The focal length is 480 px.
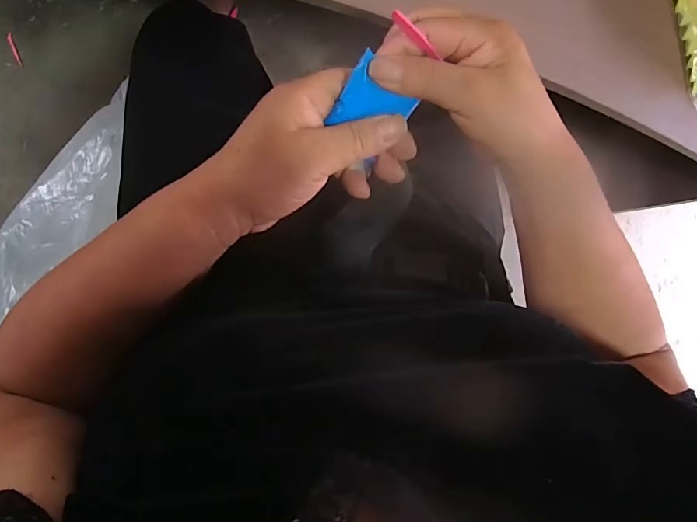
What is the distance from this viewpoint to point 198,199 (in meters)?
0.245

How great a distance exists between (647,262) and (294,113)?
138.8 centimetres

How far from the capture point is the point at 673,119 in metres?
0.472

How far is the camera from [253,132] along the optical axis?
24.9 centimetres

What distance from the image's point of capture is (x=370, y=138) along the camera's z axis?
263mm

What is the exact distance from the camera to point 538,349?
23.9 cm

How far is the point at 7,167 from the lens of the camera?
2.797ft

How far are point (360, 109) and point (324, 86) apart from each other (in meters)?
0.024

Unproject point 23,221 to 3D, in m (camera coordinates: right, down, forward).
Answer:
(-0.593, -0.051, 0.727)

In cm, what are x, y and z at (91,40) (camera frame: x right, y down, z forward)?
(-58.9, -47.7, 88.2)

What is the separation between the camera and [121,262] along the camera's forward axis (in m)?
0.249

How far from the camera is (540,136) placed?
0.248 m

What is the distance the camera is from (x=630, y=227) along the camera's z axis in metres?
1.235

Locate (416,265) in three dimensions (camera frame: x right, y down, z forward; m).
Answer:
(0.043, 0.003, 0.306)
